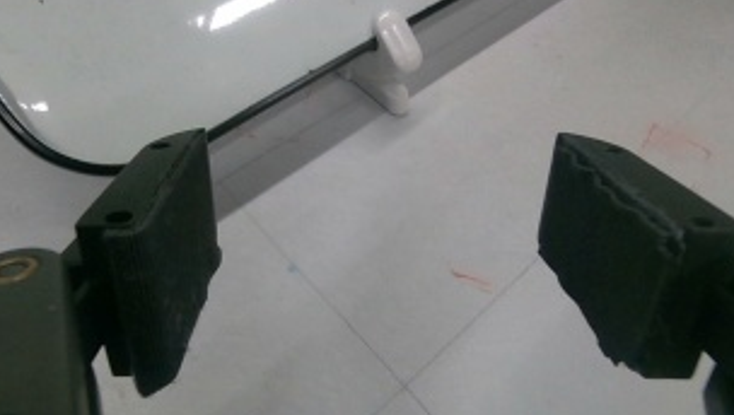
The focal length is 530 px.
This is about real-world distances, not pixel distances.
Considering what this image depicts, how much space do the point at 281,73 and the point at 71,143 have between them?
64 mm

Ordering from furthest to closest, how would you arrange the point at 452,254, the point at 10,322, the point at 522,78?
the point at 522,78, the point at 452,254, the point at 10,322

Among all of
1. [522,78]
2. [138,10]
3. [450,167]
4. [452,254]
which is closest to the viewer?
[138,10]

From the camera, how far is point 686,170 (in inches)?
8.14

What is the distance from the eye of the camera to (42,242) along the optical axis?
0.163 metres

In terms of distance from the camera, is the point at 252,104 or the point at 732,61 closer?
the point at 252,104

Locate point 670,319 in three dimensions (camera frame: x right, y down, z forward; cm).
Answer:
(4.6, 1.7, 8.0)

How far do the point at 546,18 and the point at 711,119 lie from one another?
8.4 cm

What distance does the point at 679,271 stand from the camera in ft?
0.251

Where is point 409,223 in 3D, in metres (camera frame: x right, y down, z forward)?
(0.014, 0.005, 0.180)

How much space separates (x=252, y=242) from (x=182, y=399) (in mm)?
52

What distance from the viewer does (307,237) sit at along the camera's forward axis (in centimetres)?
17.3

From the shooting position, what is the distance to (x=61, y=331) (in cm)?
6.2

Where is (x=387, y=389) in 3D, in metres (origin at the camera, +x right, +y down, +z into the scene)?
(0.006, 0.052, 0.147)

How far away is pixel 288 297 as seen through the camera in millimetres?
160

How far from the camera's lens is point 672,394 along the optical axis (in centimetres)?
15.5

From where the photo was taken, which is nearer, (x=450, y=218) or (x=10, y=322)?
(x=10, y=322)

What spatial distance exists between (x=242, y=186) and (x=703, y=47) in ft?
0.732

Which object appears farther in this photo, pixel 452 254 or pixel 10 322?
pixel 452 254

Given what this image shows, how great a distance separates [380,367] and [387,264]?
0.034 m

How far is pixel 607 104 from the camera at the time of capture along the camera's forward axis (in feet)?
0.730

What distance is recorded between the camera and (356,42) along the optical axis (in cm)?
17.9

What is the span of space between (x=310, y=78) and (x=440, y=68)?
7.5cm
